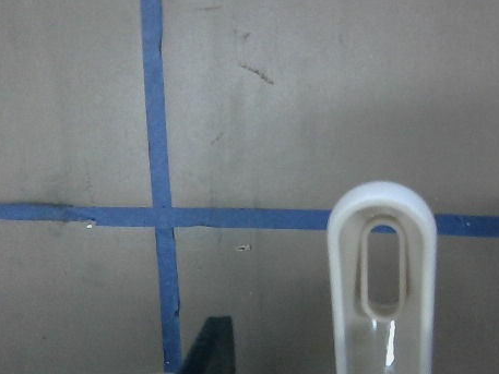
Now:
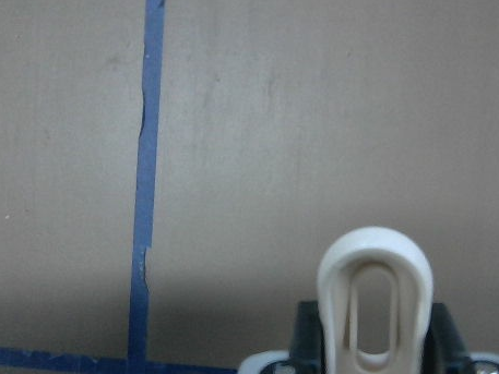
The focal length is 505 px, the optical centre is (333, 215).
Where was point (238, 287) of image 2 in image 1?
out of view
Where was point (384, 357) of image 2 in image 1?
moved
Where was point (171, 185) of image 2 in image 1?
out of view
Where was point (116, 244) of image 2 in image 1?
out of view
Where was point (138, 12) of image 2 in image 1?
[149, 321]
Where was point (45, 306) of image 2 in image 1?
out of view
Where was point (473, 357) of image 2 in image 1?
on the gripper
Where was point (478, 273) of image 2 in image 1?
out of view
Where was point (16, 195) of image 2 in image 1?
out of view
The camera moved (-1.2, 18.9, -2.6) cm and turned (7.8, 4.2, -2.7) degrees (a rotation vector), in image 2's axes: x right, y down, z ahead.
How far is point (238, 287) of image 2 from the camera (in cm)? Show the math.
In image 1: out of view, so can't triangulate
Depth: about 25.7 cm
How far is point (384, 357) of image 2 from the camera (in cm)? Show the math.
In image 1: it moved, so can't triangulate
Depth: about 15.9 cm
